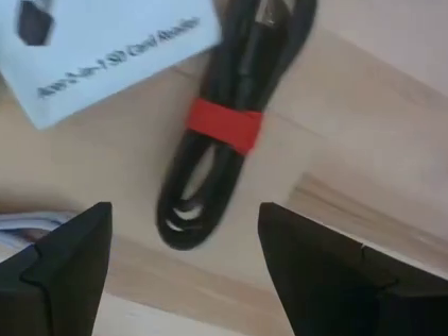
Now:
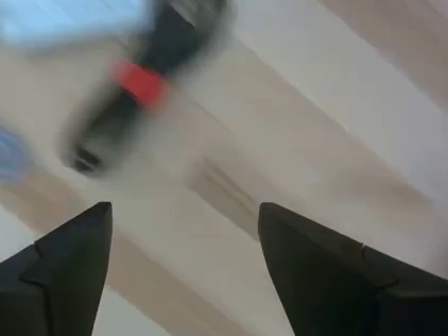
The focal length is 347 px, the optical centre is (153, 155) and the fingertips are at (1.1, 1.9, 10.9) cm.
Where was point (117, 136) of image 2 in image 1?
[217, 192]
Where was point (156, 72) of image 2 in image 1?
[251, 109]
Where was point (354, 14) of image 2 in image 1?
out of view
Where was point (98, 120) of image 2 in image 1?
[184, 178]
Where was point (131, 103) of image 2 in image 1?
[228, 153]
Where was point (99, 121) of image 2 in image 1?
[186, 179]
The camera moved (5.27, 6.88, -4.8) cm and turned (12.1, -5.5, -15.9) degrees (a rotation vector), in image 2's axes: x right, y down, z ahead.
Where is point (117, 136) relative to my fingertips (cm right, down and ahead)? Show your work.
Match in image 1: (217, 192)
Lens distortion: small
With the camera's turn undone = (217, 192) rotated by (-12.1, 5.5, 15.9) degrees = (232, 292)
Parallax in y = 292 - 136 = 156 px
Pixels from centre = 292 - 155 = 137 px
Depth = (focal length * move down - pixels from centre * move ahead) / parallax = (347 * 6.88 - 137 * (-4.8)) / 156 = (2387.36 - (-657.6)) / 156 = 3044.96 / 156 = 19.5 cm
Right of the camera = (x - centre x) * depth / focal length = (117 - 153) * 19.5 / 347 = -2.0 cm
Down from the camera = (y - centre y) * depth / focal length = (136 - 155) * 19.5 / 347 = -1.1 cm
From the fingertips = (right, down, depth) - fingertips = (-2.0, -1.1, 19.5) - (1.1, 1.9, 10.9) = (-3.1, -3.0, 8.6) cm
Is that point where the fingertips would close? no
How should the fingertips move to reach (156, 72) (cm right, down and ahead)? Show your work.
Match in image 1: (251, 109)
Lens distortion: small
With the camera's turn undone = (251, 109) rotated by (-12.1, 5.5, 15.9) degrees = (287, 216)
Parallax in y = 216 - 72 = 144 px
Pixels from centre = 216 - 155 = 61 px
Depth = (focal length * move down - pixels from centre * move ahead) / parallax = (347 * 6.88 - 61 * (-4.8)) / 144 = (2387.36 - (-292.8)) / 144 = 2680.16 / 144 = 18.6 cm
Right of the camera = (x - centre x) * depth / focal length = (156 - 153) * 18.6 / 347 = 0.2 cm
Down from the camera = (y - centre y) * depth / focal length = (72 - 155) * 18.6 / 347 = -4.4 cm
From the fingertips = (right, down, depth) - fingertips = (0.2, -4.4, 18.6) - (1.1, 1.9, 10.9) = (-0.9, -6.3, 7.7) cm
Is that point where the fingertips would close? no
